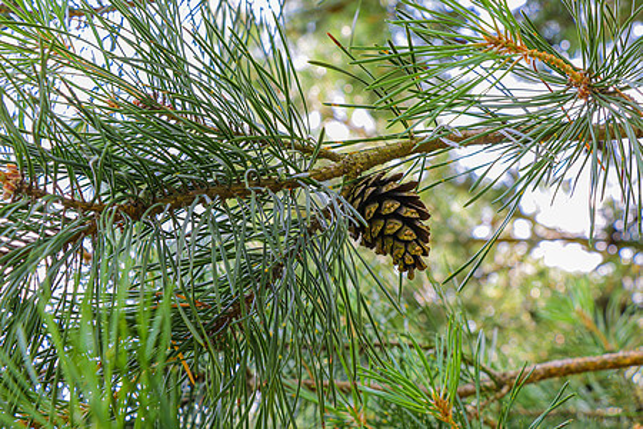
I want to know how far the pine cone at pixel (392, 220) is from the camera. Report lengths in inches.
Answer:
About 13.3 inches.
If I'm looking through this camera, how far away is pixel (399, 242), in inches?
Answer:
Estimated at 13.3 inches.
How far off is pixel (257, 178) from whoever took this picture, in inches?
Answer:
12.8 inches.
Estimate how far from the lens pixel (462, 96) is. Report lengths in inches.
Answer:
Approximately 13.2 inches.
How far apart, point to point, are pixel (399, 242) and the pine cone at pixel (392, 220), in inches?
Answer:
Around 0.4 inches.
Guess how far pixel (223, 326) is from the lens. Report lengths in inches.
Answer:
Depth: 12.4 inches.
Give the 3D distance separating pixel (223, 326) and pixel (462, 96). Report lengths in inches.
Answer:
approx 5.7 inches
